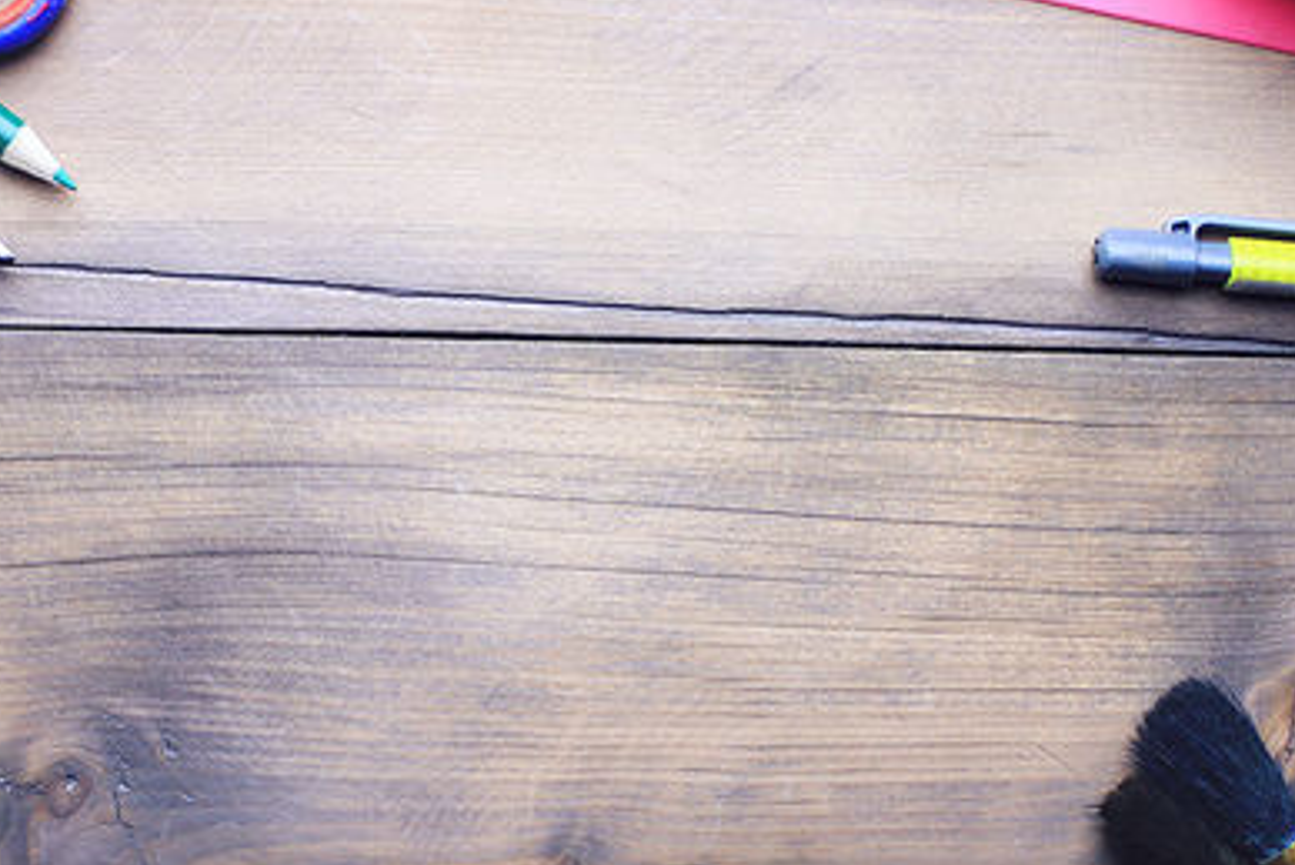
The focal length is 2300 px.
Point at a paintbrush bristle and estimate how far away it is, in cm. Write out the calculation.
Location: (1219, 766)
Edges: (1159, 699), (1289, 846)
Apparent size = sqrt((1289 - 1159)^2 + (846 - 699)^2) = 196 px
Actual size: about 3.1 cm
Depth = focal length * actual size / apparent size = 2300 * 3.1 / 196 = 36.4 cm
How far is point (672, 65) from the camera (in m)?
0.379
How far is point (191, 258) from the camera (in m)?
0.375
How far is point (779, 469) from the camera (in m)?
0.376
